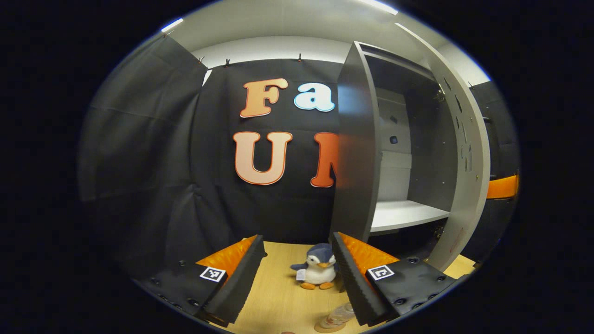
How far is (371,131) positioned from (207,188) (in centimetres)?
80.7

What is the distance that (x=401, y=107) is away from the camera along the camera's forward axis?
525mm

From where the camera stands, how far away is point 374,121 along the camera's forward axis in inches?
10.78

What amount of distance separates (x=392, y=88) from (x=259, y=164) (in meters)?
0.81

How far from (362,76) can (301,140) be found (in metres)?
0.46

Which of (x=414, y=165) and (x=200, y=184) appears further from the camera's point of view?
(x=200, y=184)

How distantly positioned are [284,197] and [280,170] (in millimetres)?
155

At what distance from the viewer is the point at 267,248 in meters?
0.60

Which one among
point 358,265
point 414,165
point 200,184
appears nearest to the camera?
point 358,265

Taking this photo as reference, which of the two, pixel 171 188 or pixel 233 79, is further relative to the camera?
pixel 233 79

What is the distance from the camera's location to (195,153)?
0.68 m

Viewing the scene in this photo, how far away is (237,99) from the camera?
29.42 inches

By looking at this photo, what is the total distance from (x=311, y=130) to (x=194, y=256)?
3.425 feet

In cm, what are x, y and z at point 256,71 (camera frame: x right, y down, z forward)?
(-26.2, -74.2, 75.2)

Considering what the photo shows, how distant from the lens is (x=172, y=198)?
542 mm

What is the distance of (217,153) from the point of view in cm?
75.6

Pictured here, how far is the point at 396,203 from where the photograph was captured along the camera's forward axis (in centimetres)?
46.9

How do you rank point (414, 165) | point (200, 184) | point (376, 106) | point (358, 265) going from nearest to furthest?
point (358, 265) < point (376, 106) < point (414, 165) < point (200, 184)

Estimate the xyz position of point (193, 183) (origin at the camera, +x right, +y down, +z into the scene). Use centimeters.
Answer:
(-57.1, 8.4, 68.2)

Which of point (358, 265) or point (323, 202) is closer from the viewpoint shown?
point (358, 265)

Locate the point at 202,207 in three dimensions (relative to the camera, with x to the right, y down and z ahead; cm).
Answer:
(-53.1, 23.9, 69.2)

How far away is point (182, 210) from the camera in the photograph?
0.59 m

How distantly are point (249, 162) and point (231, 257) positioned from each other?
67.0cm
